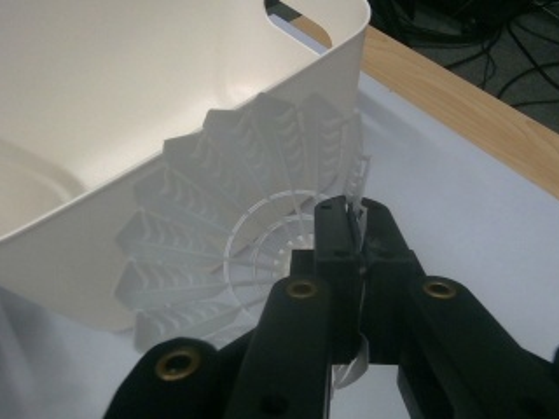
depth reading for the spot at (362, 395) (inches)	10
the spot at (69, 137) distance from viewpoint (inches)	13
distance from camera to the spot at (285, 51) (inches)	13
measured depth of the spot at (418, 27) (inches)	56
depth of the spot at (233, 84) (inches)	16
